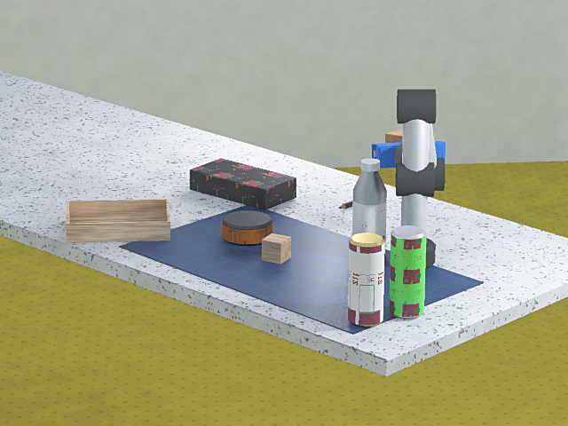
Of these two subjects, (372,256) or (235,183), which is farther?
(235,183)

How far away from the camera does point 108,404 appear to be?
516.6 centimetres

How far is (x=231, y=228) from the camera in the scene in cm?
371.4

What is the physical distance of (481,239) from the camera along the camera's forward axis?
3.764 meters

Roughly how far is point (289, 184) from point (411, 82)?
2.858m

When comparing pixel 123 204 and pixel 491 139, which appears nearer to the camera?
pixel 123 204

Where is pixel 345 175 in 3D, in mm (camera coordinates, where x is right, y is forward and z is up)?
(111, 4076, 68)

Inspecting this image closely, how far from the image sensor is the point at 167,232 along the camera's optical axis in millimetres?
3738

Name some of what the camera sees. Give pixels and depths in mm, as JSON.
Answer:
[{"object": "tray", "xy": [118, 220], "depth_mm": 3825}, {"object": "block", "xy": [276, 248], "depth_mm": 3638}]

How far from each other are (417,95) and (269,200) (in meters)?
0.438

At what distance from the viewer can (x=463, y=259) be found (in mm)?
3672

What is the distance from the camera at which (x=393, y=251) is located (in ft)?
11.143

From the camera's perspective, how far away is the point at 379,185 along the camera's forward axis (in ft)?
11.893

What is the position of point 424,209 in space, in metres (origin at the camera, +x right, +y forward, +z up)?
(0.224, 3.605, 0.006)

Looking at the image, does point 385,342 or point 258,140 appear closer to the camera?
point 385,342

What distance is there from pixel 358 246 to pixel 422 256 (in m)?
0.109

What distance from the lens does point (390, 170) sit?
6775 millimetres

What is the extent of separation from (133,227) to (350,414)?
1.507 meters
